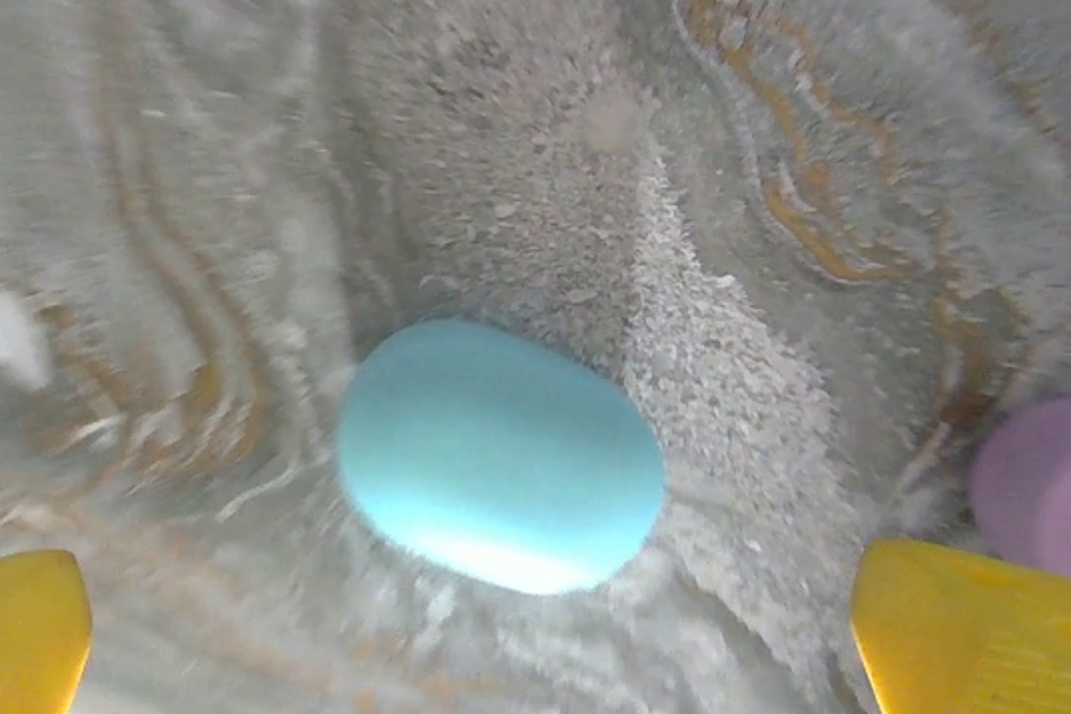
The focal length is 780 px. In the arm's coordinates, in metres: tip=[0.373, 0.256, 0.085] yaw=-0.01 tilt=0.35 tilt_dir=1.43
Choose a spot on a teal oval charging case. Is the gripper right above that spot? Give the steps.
Teal oval charging case: pixel (501, 453)
Going straight down, the gripper lands at: (459, 477)
Offset right in the picture ≈ 0.007 m
Offset up in the picture ≈ 0.003 m
Picture right, in the arm's axes = (cos(yaw), sin(yaw)) = (cos(-0.01), sin(-0.01)) = (1.000, -0.010)
Picture up, in the arm's axes = (-sin(yaw), cos(yaw)) = (0.010, 1.000)
Move = offset right * picture right + offset up * picture up = 0.007 * (1.000, -0.010) + 0.003 * (0.010, 1.000) = (0.007, 0.003) m
Goal = tip + move = (0.373, 0.256) + (0.007, 0.003) = (0.380, 0.259) m
Length of the move = sqrt(0.007^2 + 0.003^2) = 0.008 m
Lined up (within 0.02 m)? 0.008 < 0.02, so yes
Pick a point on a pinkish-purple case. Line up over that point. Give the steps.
Pinkish-purple case: pixel (1044, 485)
Going straight down, the gripper lands at: (459, 477)
Offset right in the picture ≈ 0.109 m
Offset up in the picture ≈ -0.008 m
Picture right, in the arm's axes = (cos(yaw), sin(yaw)) = (cos(-0.01), sin(-0.01)) = (1.000, -0.010)
Picture up, in the arm's axes = (-sin(yaw), cos(yaw)) = (0.010, 1.000)
Move = offset right * picture right + offset up * picture up = 0.109 * (1.000, -0.010) + (-0.008) * (0.010, 1.000) = (0.109, -0.009) m
Goal = tip + move = (0.373, 0.256) + (0.109, -0.009) = (0.482, 0.247) m
Length of the move = sqrt(0.109^2 + (-0.009)^2) = 0.109 m
Lined up before the move (within 0.02 m)? 0.109 >= 0.02, so no
